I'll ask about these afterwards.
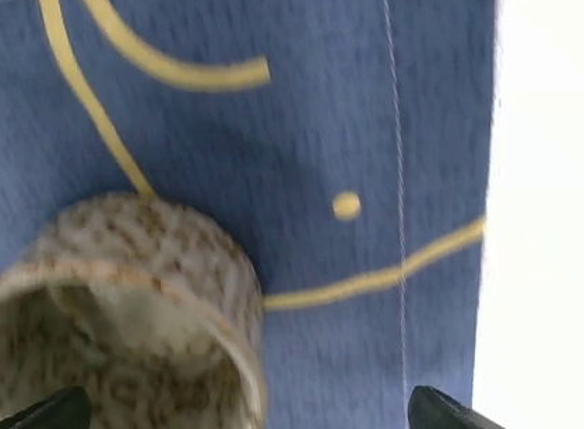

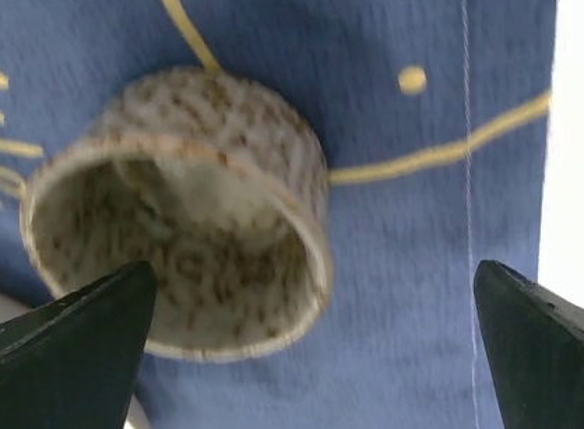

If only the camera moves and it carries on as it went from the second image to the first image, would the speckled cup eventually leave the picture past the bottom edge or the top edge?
The bottom edge.
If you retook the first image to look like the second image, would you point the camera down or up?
Down.
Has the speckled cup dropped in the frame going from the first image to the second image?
No.
